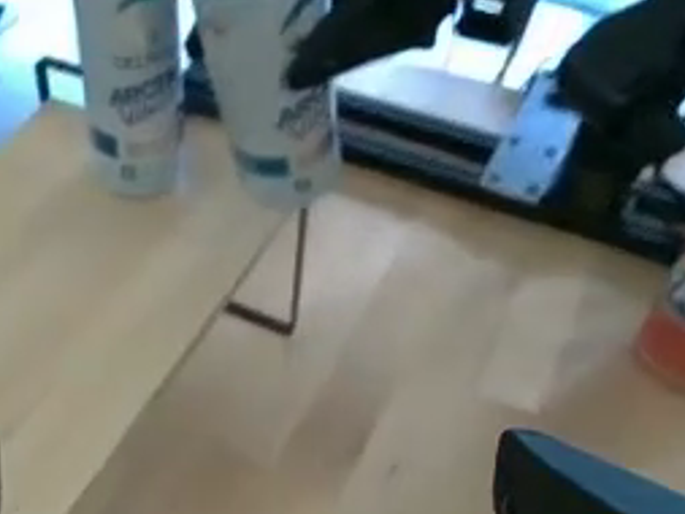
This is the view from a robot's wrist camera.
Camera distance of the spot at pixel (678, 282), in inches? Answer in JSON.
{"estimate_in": 25}

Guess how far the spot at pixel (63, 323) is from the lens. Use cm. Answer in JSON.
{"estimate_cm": 46}

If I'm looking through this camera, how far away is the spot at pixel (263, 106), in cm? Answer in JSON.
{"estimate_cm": 41}

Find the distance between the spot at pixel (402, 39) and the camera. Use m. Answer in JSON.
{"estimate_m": 0.43}

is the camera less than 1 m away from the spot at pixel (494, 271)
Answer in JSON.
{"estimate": true}

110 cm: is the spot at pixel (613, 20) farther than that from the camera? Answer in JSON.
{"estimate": false}

